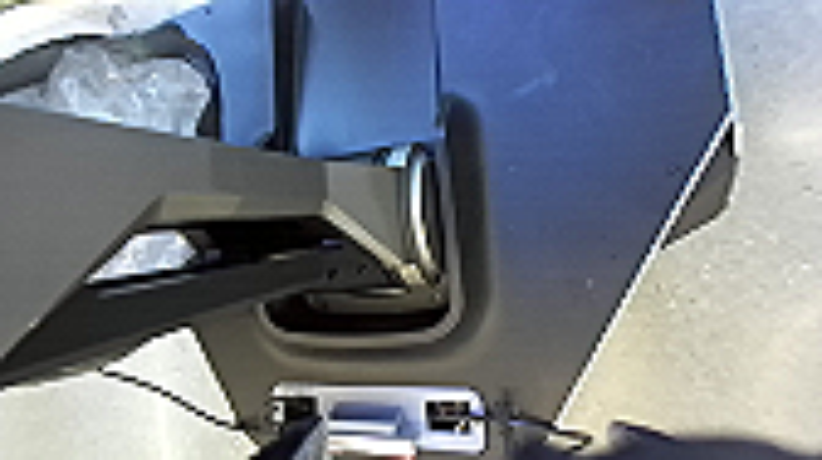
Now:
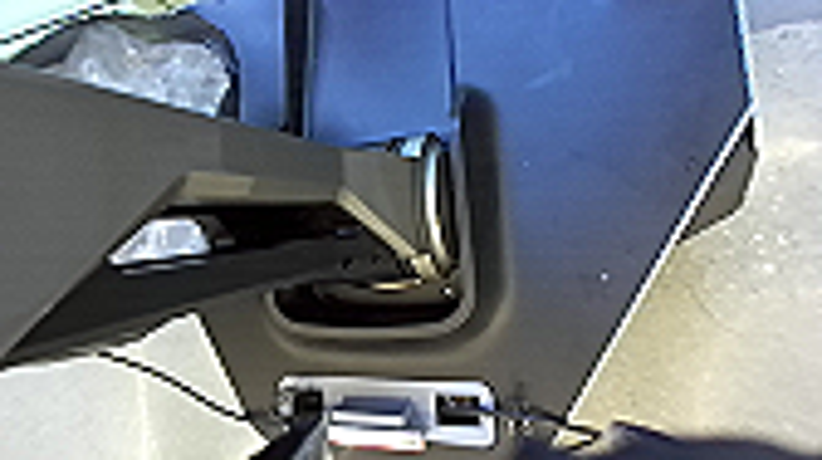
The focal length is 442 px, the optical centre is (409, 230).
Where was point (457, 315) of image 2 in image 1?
[448, 320]
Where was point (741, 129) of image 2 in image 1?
[721, 135]
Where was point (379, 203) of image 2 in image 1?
[363, 214]
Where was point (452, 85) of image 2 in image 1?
[437, 91]
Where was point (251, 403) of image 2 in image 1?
[246, 414]
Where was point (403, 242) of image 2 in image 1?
[388, 252]
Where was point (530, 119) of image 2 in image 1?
[515, 127]
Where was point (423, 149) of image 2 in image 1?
[408, 158]
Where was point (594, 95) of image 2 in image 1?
[577, 102]
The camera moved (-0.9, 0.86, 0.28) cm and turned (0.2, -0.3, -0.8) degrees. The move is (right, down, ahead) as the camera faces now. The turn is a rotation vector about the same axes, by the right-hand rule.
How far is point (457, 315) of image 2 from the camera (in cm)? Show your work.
Same point in image 1: (448, 320)
Lens distortion: small
Without the rotation = (448, 320) rotated by (-0.2, 0.3, 0.8) degrees = (449, 322)
Disparity in x = 449 − 457 = -8 px, too small to triangulate
Depth ≈ 35.7 cm
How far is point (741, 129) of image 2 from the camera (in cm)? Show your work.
Same point in image 1: (721, 135)
Lens distortion: small
Without the rotation = (721, 135) rotated by (-0.2, 0.3, 0.8) degrees = (726, 141)
Disparity in x = 726 − 741 = -15 px
Pixels from centre = 726 − 409 = 317 px
Depth = (focal length × move right − pixels from centre × move ahead) ÷ disparity = (442 × (-0.9) − 317 × 0.28) ÷ (-15) = (-397.8 − 88.76) ÷ (-15) = -486.56 ÷ (-15) = 32.4 cm
